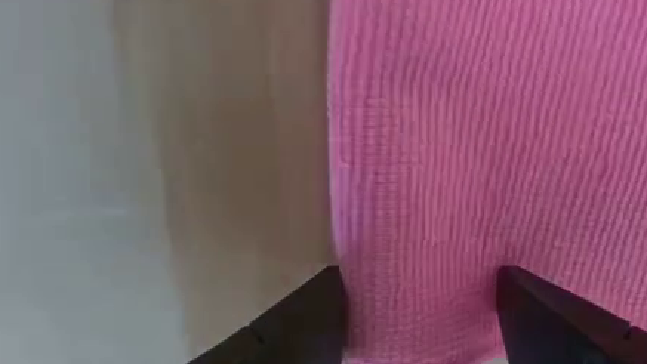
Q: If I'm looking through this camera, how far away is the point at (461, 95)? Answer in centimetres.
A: I'd estimate 9.4 centimetres.
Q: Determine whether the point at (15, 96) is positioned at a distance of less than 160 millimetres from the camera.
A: yes
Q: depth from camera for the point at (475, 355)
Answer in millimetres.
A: Approximately 111 millimetres.
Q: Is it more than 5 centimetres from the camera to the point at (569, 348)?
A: yes
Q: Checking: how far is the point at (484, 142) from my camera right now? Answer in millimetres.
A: Its depth is about 97 millimetres.
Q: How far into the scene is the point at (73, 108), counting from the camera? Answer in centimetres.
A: It's roughly 10.1 centimetres from the lens.
